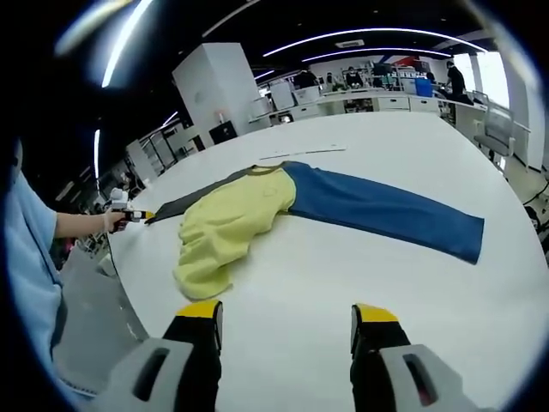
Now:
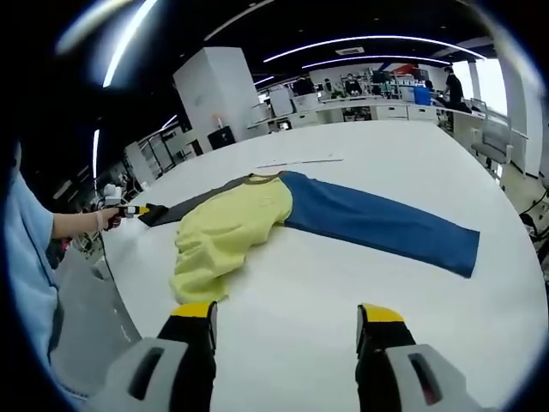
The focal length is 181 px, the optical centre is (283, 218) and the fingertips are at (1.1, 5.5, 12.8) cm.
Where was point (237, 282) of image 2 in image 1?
[241, 270]
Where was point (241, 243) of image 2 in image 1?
[245, 232]
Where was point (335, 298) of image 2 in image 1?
[338, 286]
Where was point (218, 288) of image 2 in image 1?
[222, 277]
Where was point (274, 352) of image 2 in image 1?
[279, 342]
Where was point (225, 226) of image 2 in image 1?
[228, 216]
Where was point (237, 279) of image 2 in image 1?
[241, 267]
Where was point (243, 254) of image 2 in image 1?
[247, 243]
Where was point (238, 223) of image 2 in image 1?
[242, 213]
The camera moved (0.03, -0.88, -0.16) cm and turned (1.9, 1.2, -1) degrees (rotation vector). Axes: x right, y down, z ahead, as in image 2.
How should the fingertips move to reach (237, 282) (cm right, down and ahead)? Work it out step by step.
Same point in image 1: (241, 270)
Lens distortion: small
With the camera's turn undone = (241, 270) rotated by (-1.9, -1.2, 1) degrees = (236, 276)
Parallax in y = 276 - 282 = -6 px, too small to triangulate
Estimated depth ≈ 23.3 cm
Right of the camera ≈ -6.4 cm
Down from the camera ≈ 8.8 cm
From the fingertips = (right, down, depth) - fingertips = (-6.4, 8.8, 23.3) - (1.1, 5.5, 12.8) = (-7.5, 3.3, 10.5) cm
Is that point where the fingertips would close? no
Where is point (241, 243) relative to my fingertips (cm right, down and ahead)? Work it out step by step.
Same point in image 1: (245, 232)
Lens distortion: small
With the camera's turn undone = (245, 232) rotated by (-1.9, -1.2, 1) degrees = (241, 237)
Parallax in y = 237 - 243 = -6 px, too small to triangulate
Estimated depth ≈ 26.3 cm
Right of the camera = (x - centre x) × depth / focal length = (241 - 283) × 26.3 / 181 = -6.1 cm
Down from the camera = (y - centre y) × depth / focal length = (243 - 218) × 26.3 / 181 = 3.6 cm
From the fingertips = (right, down, depth) - fingertips = (-6.1, 3.6, 26.3) - (1.1, 5.5, 12.8) = (-7.2, -1.9, 13.5) cm
Is that point where the fingertips would close? no
